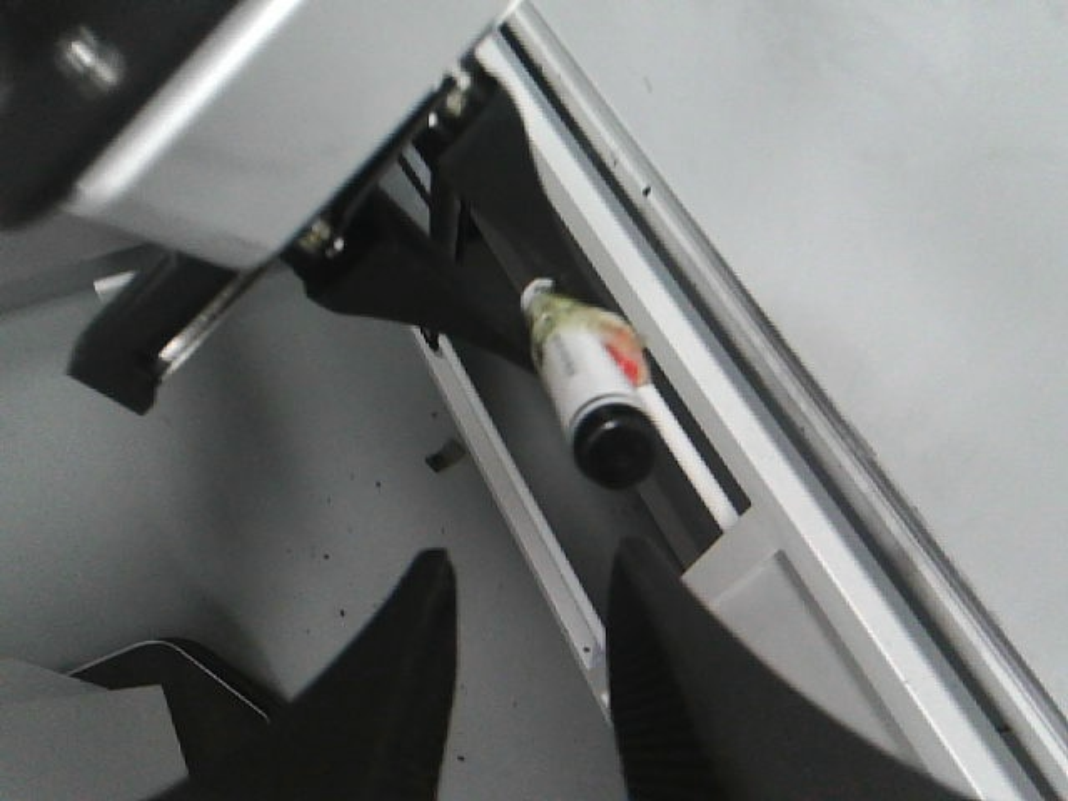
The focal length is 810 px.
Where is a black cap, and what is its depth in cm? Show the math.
Location: (613, 446)
Edges: (609, 486), (619, 405)
Span in the image = √((619 − 609)² + (486 − 405)²) = 82 px
True span ≈ 1.4 cm
Depth = focal length × true span ÷ span in the image = 810 × 1.4 ÷ 82 = 13.8 cm
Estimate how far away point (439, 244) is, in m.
0.188
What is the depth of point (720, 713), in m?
0.072
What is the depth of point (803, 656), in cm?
35.5
